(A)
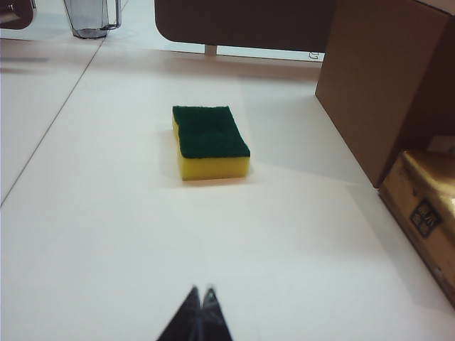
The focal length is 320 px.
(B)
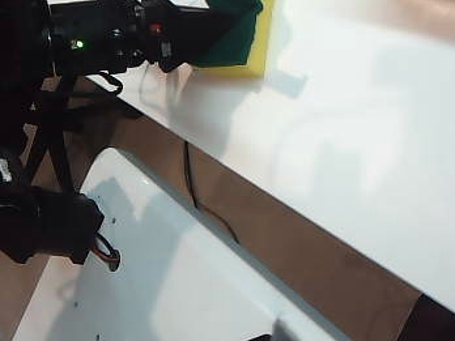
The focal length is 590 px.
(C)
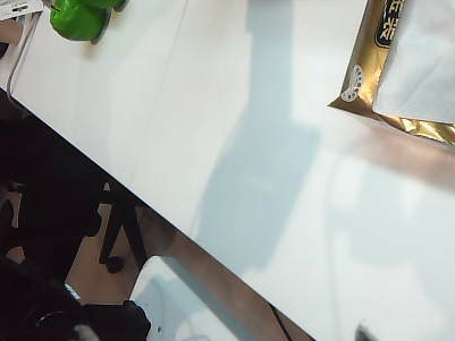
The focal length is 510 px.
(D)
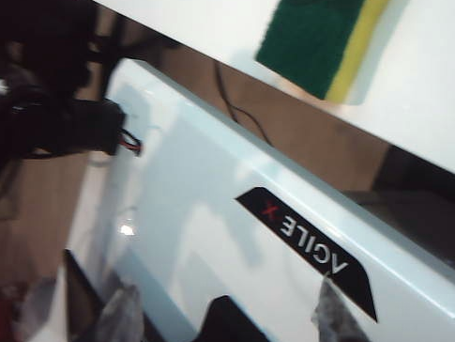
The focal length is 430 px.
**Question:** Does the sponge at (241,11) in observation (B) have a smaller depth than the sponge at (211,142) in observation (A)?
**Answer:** No.

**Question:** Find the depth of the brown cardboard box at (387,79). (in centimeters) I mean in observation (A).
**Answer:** 33 cm.

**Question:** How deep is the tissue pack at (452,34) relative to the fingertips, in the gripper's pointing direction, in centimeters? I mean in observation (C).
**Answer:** 22 cm.

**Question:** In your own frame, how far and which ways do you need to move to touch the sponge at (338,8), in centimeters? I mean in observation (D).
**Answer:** Right 5 cm / up 0 cm / forward 20 cm.

